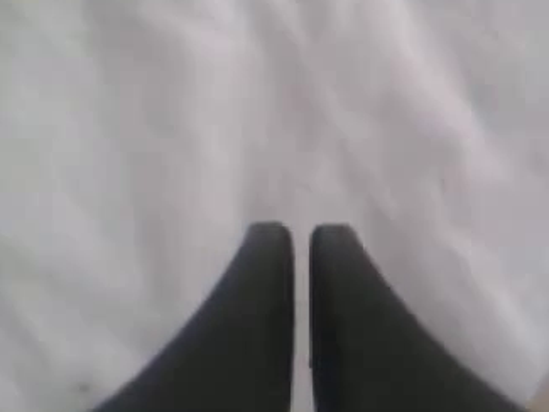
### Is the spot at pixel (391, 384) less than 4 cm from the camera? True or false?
False.

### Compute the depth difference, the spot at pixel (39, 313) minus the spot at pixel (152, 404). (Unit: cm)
About 8.4 cm further away.

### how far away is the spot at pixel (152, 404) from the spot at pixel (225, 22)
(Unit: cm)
approx 10.2 cm

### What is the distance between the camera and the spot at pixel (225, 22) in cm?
16.3 cm or so.

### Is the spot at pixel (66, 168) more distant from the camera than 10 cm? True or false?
True.

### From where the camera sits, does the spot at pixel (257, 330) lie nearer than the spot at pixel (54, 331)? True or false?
True.

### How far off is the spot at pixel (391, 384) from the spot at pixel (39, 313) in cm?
I get 9.7 cm.

